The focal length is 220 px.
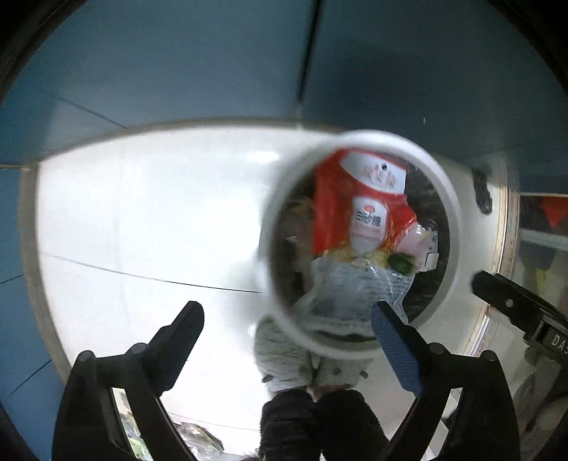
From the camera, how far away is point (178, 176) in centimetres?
25.0

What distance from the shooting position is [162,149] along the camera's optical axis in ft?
0.794

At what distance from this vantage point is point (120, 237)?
264mm

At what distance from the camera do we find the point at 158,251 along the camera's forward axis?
267 mm

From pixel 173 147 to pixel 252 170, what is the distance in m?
0.117

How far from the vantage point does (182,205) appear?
0.256 meters

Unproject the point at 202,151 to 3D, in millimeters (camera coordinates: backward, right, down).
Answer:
(-244, -105, -114)

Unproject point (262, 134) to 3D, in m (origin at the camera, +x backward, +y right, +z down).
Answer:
(-0.243, -0.029, -0.132)

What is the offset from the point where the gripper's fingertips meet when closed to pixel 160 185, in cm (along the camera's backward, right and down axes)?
(-12.1, -16.9, -11.0)

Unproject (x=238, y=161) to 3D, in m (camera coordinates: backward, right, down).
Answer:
(-0.248, -0.058, -0.097)

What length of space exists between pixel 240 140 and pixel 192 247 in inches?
5.89

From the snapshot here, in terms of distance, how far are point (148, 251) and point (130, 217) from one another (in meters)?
0.058

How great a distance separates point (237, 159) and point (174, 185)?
0.092 metres

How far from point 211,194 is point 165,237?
0.293ft

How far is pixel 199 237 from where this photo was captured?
0.863 ft

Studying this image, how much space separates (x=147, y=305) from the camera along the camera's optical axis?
277mm

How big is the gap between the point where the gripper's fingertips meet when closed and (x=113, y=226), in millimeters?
303

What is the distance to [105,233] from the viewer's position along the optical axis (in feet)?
0.857

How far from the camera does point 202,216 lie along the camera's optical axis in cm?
25.9

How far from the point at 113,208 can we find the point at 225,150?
0.202 m
